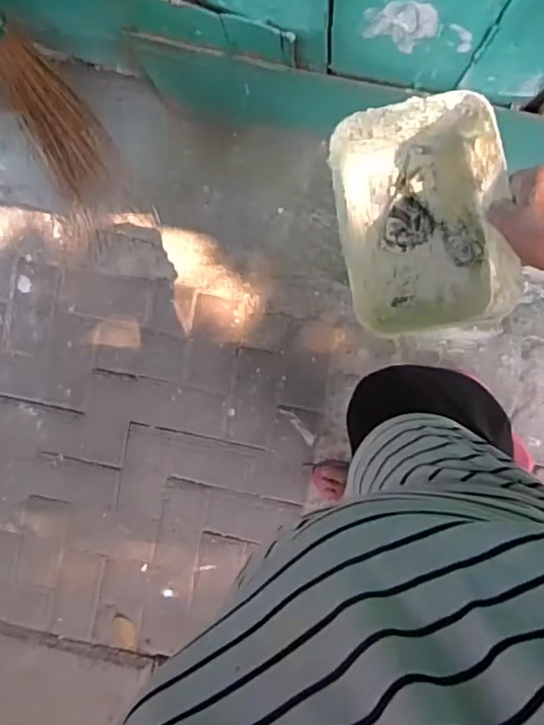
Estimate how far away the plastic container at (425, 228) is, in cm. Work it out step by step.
Endpoints: (411, 97), (444, 329)
Physical span ≈ 21.8 cm
Span in pixels = √((444 - 411)² + (329 - 97)²) = 234 px
Focal length ≈ 580 px
Distance = focal length × physical span / span in pixels = 580 × 21.8 / 234 = 54.0 cm
